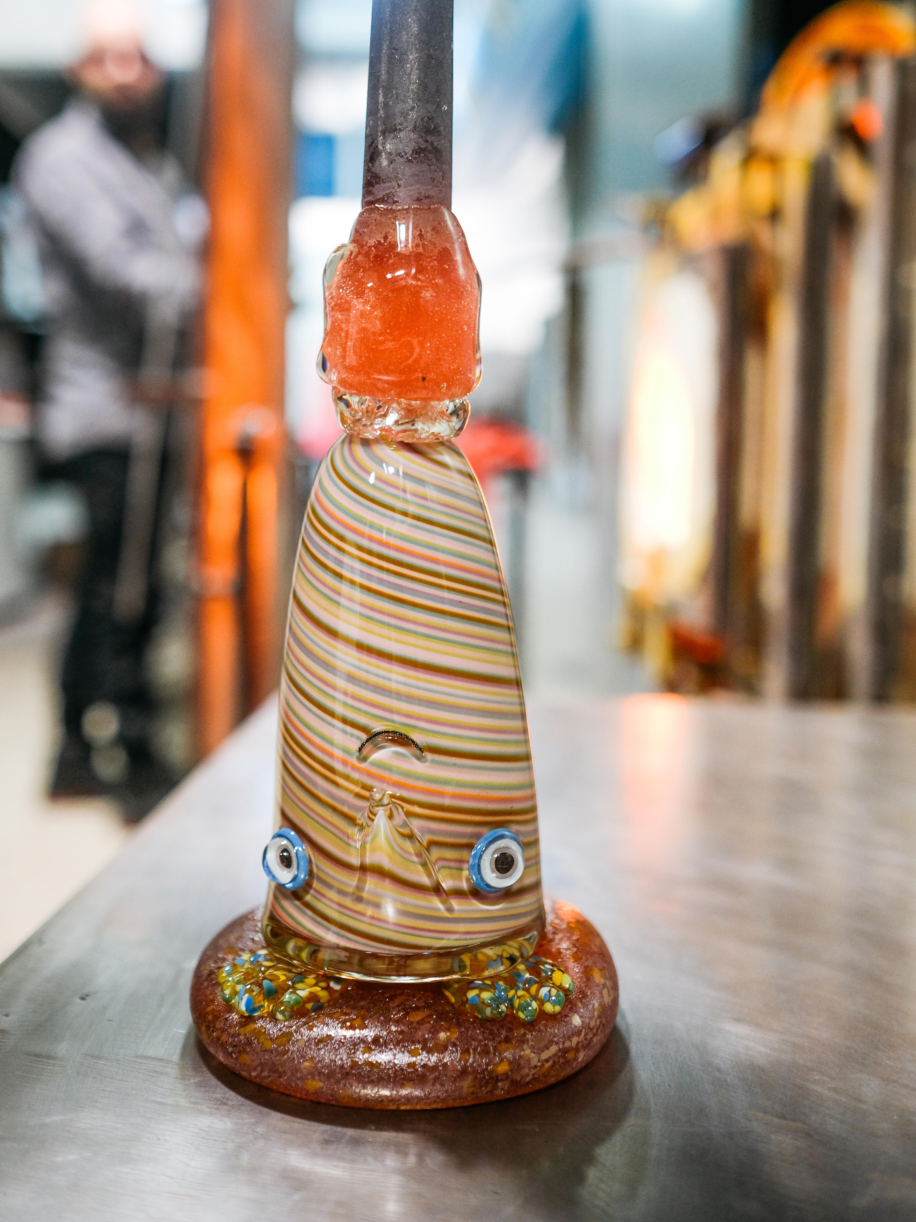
[request] Find the distance between the black pants at (95, 618) and the grey jacket at (99, 274).
[reply] The direct distance between the black pants at (95, 618) and the grey jacket at (99, 274) works out to 2.4 ft.
[request] Report the depth value at the black pants.
[reply] The black pants have a depth from the camera of 11.7 ft.
[request] Work out how long the grey jacket is.
[reply] The object referred to as the grey jacket is roughly 2.4 ft long.
[request] What's the distance to the grey jacket from the camera position?
[reply] The image puts the grey jacket at a depth of 11.0 ft.
